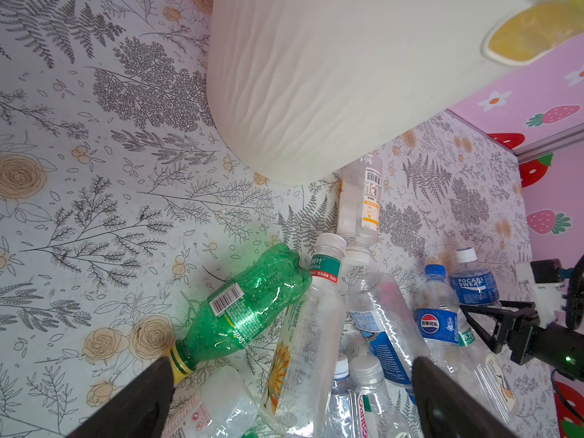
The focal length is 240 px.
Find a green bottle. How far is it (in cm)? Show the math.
Location: (246, 303)
Edges: (215, 292), (254, 339)
Span in pixels = √((254 - 215)² + (339 - 292)²) = 61 px
Real span ≈ 5.8 cm
Distance = focal length · real span / span in pixels = 240 · 5.8 / 61 = 22.8 cm
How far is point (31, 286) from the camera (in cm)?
21.4
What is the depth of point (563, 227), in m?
0.658
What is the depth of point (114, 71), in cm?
27.3
